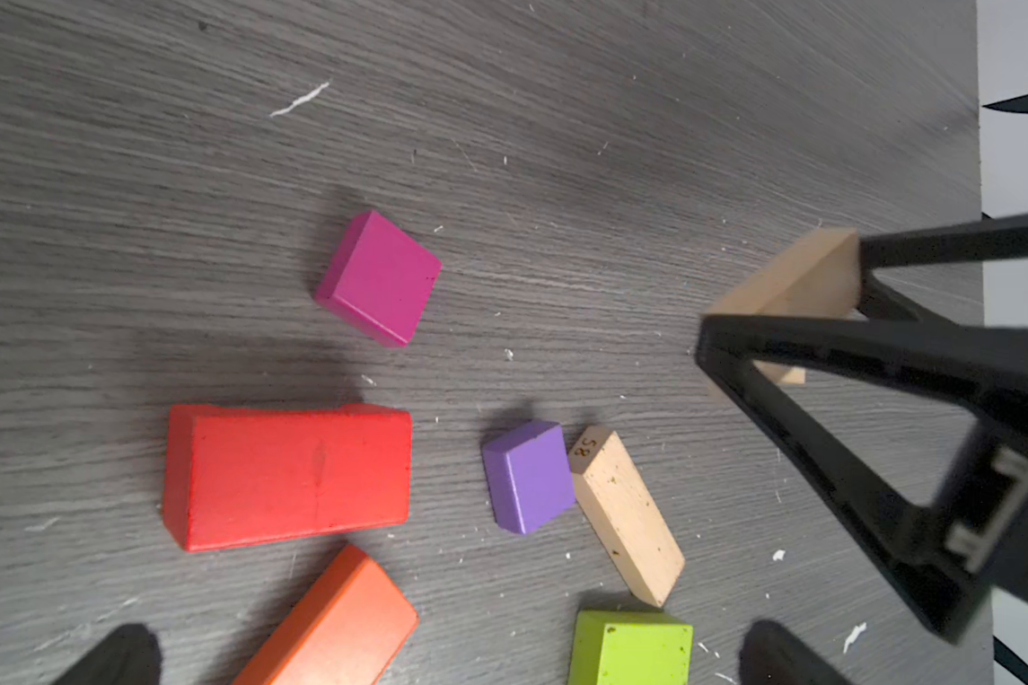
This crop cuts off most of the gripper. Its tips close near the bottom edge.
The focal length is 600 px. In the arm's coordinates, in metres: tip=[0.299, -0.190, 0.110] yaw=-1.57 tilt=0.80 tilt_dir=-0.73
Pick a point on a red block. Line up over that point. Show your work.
Red block: pixel (286, 476)
Going straight down, the gripper lands at: (278, 556)
Error right in the picture ≈ 0.001 m
Error up in the picture ≈ 0.018 m
Picture right, in the arm's axes = (cos(yaw), sin(yaw)) = (cos(-1.57), sin(-1.57)) = (0.001, -1.000)
Picture up, in the arm's axes = (-sin(yaw), cos(yaw)) = (1.000, 0.001)
Move = error right × picture right + error up × picture up = 0.001 × (0.001, -1.000) + 0.018 × (1.000, 0.001) = (0.018, -0.001) m
Goal = tip + move = (0.299, -0.190) + (0.018, -0.001) = (0.317, -0.191) m
Distance to move = √(0.018² + (-0.001)²) = 0.018 m
Lined up to begin with (within 0.02 m)? 0.018 < 0.02, so yes
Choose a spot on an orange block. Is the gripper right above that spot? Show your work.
Orange block: pixel (309, 678)
Going straight down, the gripper lands at: (278, 556)
Error right in the picture ≈ 0.014 m
Error up in the picture ≈ -0.036 m
Picture right, in the arm's axes = (cos(yaw), sin(yaw)) = (cos(-1.57), sin(-1.57)) = (0.001, -1.000)
Picture up, in the arm's axes = (-sin(yaw), cos(yaw)) = (1.000, 0.001)
Move = error right × picture right + error up × picture up = 0.014 × (0.001, -1.000) + (-0.036) × (1.000, 0.001) = (-0.036, -0.014) m
Goal = tip + move = (0.299, -0.190) + (-0.036, -0.014) = (0.263, -0.204) m
Distance to move = √((-0.036)² + (-0.014)²) = 0.039 m
Lined up (within 0.02 m)? 0.039 ≥ 0.02, so no
